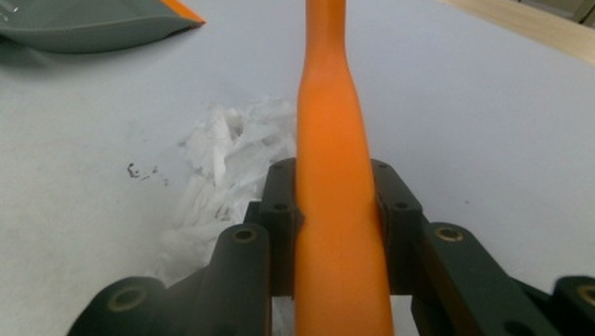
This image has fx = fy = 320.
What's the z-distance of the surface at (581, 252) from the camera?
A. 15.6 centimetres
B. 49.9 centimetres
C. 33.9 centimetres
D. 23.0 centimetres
A.
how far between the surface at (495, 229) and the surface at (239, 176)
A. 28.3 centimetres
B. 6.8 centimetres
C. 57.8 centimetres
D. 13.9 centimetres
D.
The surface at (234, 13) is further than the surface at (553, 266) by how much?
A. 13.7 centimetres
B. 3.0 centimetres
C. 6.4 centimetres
A.
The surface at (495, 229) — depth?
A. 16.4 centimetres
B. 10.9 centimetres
A.
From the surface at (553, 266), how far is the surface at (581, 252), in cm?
1.9 centimetres
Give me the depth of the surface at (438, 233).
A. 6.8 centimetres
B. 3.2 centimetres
A.
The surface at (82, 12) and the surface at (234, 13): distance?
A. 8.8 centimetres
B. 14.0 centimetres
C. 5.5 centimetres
B.
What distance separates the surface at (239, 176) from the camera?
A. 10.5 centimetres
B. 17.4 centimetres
B.
